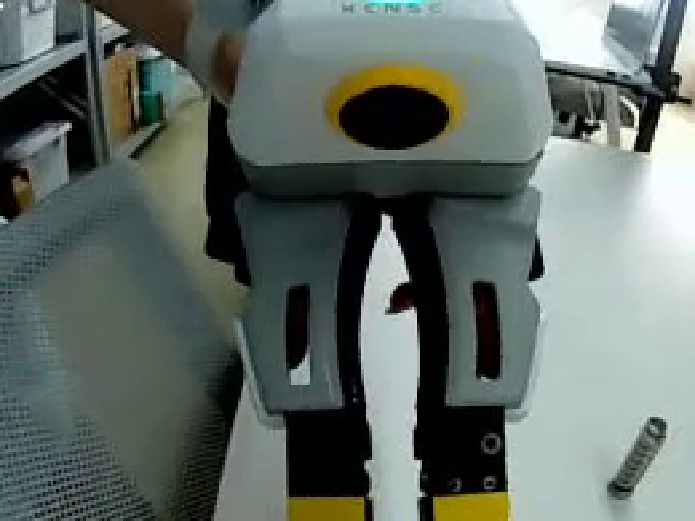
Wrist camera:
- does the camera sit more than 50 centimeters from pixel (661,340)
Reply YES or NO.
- NO.
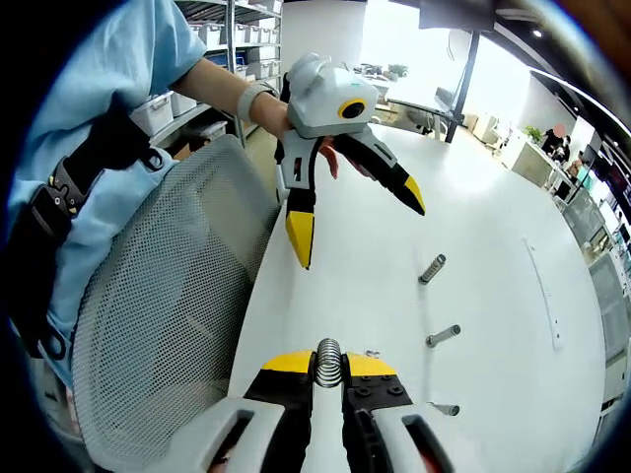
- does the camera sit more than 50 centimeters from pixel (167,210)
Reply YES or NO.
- NO.
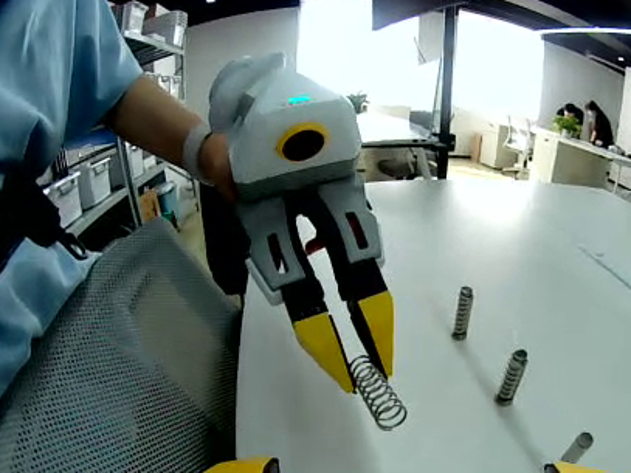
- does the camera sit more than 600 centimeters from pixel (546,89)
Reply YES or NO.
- NO.
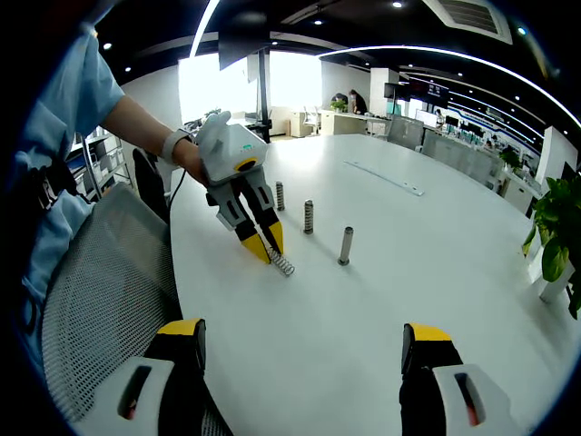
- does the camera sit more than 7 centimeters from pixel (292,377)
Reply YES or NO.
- YES.
